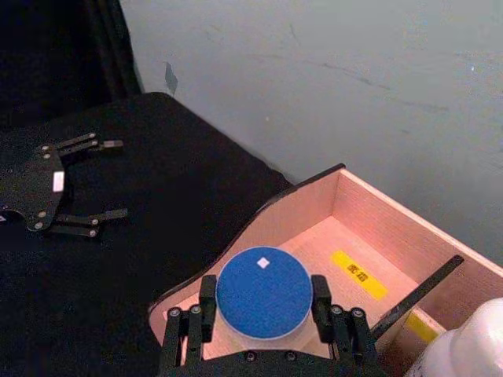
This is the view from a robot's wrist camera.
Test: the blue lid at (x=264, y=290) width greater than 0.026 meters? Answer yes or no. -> yes
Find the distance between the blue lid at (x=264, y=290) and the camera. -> 150 millimeters, roughly.
